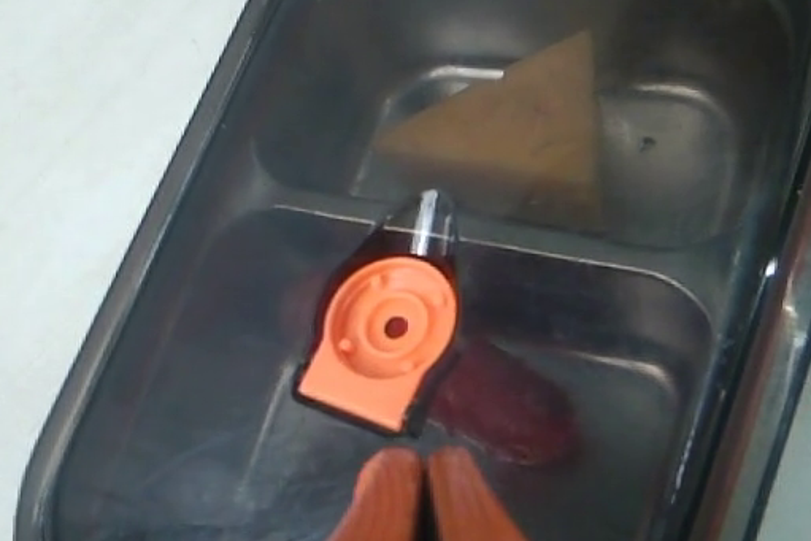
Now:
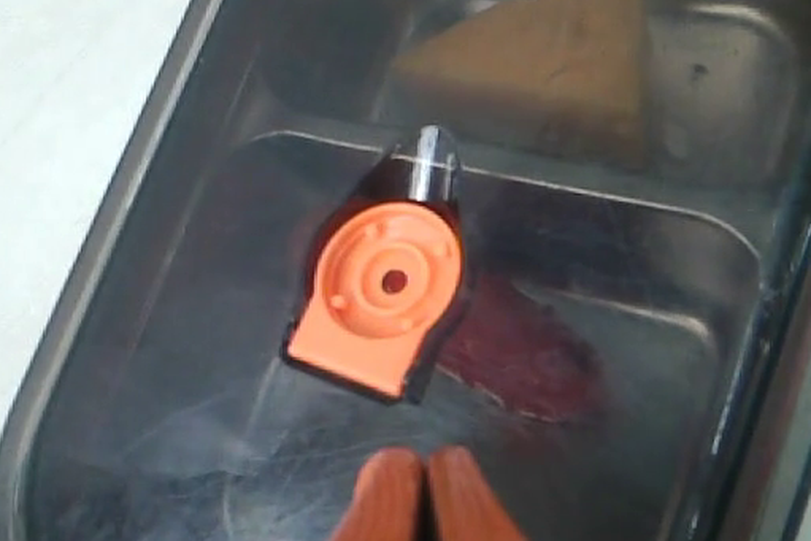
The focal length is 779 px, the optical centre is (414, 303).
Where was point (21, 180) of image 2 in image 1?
[29, 238]
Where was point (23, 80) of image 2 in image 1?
[32, 144]
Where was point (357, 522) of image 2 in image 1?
on the gripper
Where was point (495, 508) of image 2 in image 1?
on the gripper
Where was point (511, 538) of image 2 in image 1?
on the gripper
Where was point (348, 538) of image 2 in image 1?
on the gripper
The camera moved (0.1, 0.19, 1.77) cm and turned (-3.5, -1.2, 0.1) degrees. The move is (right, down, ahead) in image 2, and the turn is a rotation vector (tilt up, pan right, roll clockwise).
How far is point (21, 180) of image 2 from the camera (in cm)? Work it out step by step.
Match in image 1: (29, 238)
Lens distortion: small
Without the rotation = (29, 238) rotated by (3.5, 1.2, -0.1) degrees = (46, 191)
Shift in x = 46 - 21 = 25 px
Pixels from centre = 46 - 414 = -368 px
Depth = (focal length · move right - pixels from centre · move ahead) / shift = (779 · 0.1 - (-368) · 1.77) / 25 = (77.9 - (-651.36)) / 25 = 729.26 / 25 = 29.2 cm
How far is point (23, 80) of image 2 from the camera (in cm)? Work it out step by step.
Match in image 1: (32, 144)
Lens distortion: small
Without the rotation = (32, 144) rotated by (3.5, 1.2, -0.1) degrees = (46, 96)
Shift in x = 46 - 23 = 23 px
Pixels from centre = 46 - 414 = -368 px
Depth = (focal length · move right - pixels from centre · move ahead) / shift = (779 · 0.1 - (-368) · 1.77) / 23 = (77.9 - (-651.36)) / 23 = 729.26 / 23 = 31.7 cm
